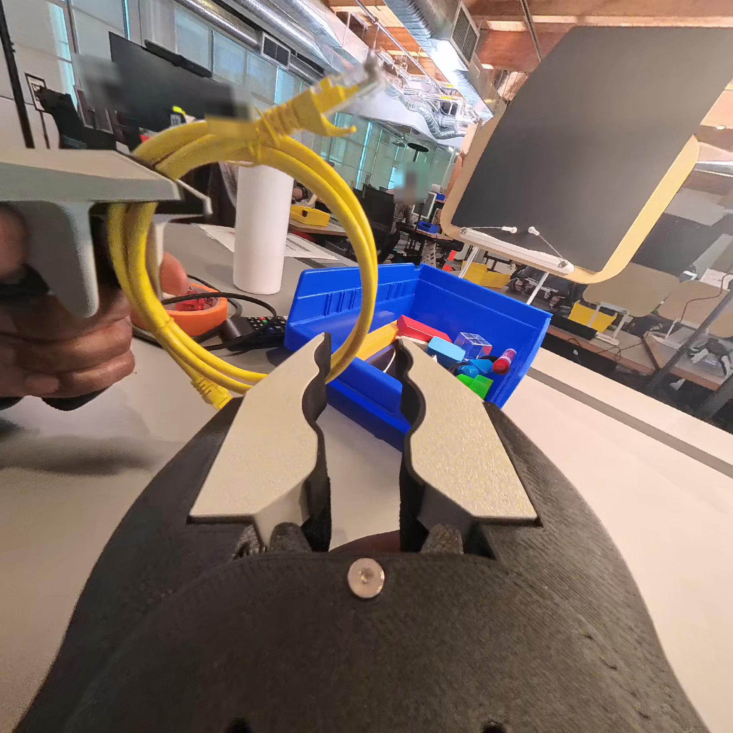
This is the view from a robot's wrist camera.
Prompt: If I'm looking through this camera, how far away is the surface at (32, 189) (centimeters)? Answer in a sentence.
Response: The camera is separated from the surface at (32, 189) by 10.3 cm.

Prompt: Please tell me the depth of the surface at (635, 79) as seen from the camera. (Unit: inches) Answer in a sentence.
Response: The distance from the camera to the surface at (635, 79) is 19.4 in.

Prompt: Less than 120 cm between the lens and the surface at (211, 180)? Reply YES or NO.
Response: NO.

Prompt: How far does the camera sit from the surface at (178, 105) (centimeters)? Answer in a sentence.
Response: The estimated depth of the surface at (178, 105) from the camera is 407.8 cm.

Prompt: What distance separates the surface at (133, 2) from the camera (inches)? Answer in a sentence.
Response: The surface at (133, 2) has a depth from the camera of 174.7 in.

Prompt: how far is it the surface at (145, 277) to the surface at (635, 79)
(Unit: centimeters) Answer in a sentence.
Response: The surface at (145, 277) and the surface at (635, 79) sit about 76.3 cm from each other.

